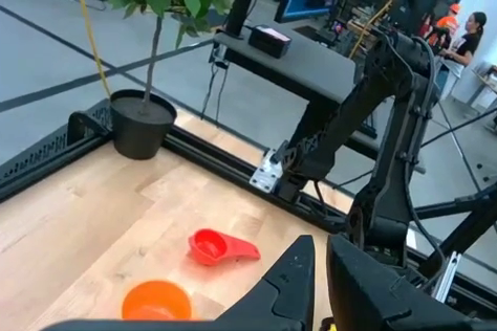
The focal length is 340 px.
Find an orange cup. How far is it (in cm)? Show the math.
Pixel: (156, 302)
Edge pixels: (124, 300), (189, 300)
Apparent size = 189 - 124 = 65 px
Real size ≈ 7.6 cm
Distance from the camera = focal length * real size / apparent size = 340 * 7.6 / 65 = 39.8 cm
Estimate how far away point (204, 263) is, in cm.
53.5
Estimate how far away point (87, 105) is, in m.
2.171
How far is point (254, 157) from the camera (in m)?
0.844
